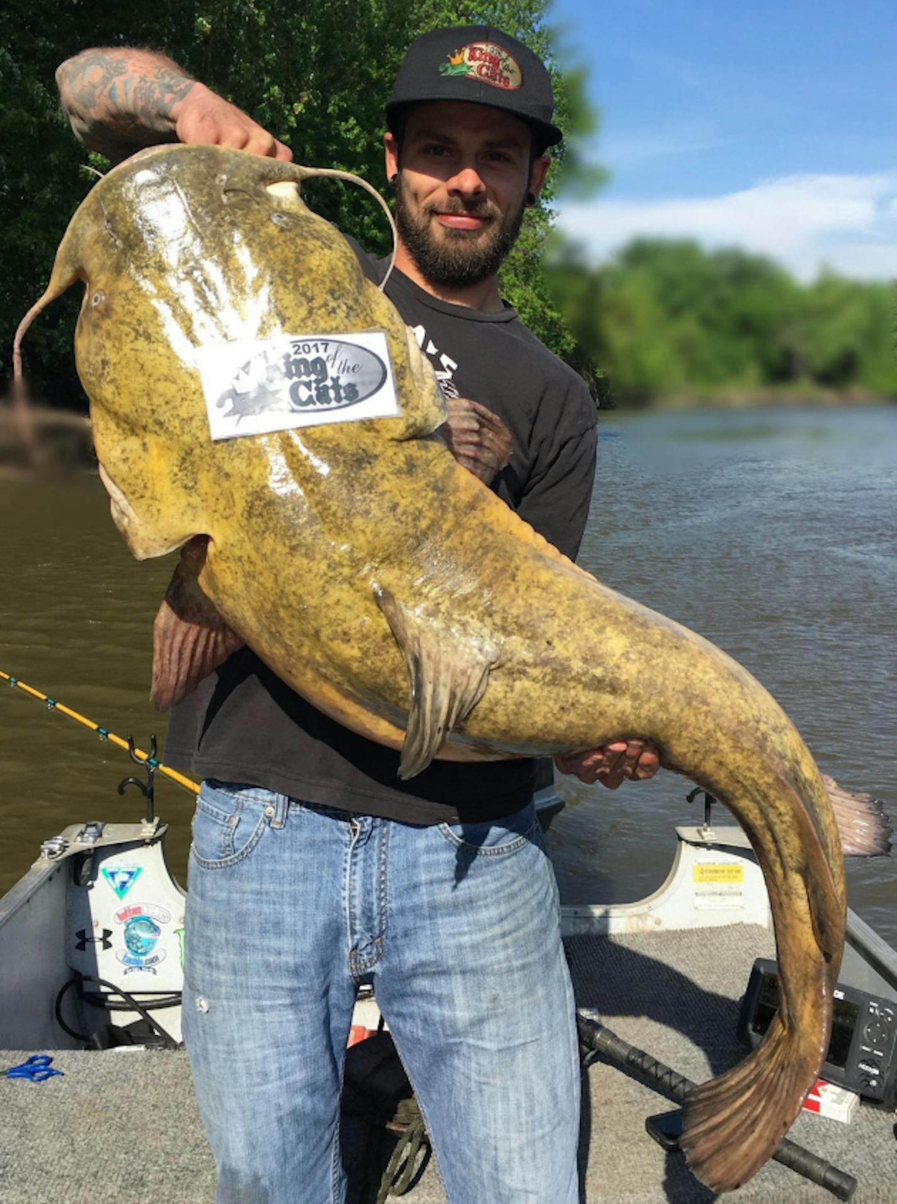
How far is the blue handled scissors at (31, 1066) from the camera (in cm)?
305.3
